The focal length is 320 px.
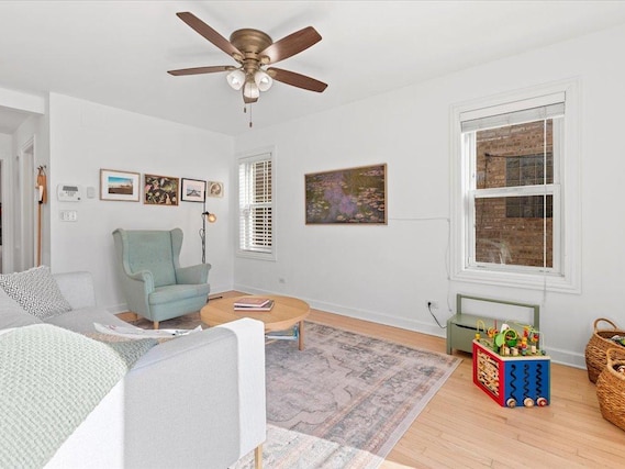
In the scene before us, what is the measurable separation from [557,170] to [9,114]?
5.98 metres

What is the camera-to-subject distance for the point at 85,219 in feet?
12.2

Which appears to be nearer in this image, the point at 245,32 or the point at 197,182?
the point at 245,32

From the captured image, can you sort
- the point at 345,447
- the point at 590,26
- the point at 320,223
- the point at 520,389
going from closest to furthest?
1. the point at 345,447
2. the point at 520,389
3. the point at 590,26
4. the point at 320,223

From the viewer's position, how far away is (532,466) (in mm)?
1519

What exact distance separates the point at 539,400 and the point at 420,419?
2.56 ft

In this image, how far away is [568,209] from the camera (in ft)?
8.42

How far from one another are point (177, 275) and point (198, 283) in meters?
0.40

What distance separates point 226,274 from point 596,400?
4427 millimetres

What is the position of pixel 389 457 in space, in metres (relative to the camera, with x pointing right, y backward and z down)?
(0.37, -1.57, 1.07)

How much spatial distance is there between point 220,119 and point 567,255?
4.07 meters

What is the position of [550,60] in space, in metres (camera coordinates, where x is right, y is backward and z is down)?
(1.89, -2.62, -1.38)

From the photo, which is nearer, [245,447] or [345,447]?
[245,447]

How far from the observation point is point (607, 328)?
2.44 metres

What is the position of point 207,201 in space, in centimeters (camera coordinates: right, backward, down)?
(-160, -488, -50)

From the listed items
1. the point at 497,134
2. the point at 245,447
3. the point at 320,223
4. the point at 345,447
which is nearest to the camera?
the point at 245,447

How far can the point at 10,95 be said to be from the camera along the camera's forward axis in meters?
3.40

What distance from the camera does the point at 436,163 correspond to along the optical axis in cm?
318

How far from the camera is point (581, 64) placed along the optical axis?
2500 mm

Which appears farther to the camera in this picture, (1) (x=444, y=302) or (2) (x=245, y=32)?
(1) (x=444, y=302)

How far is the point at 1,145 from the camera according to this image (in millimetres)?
4851

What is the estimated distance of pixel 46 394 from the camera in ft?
2.33

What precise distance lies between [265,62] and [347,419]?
2391mm
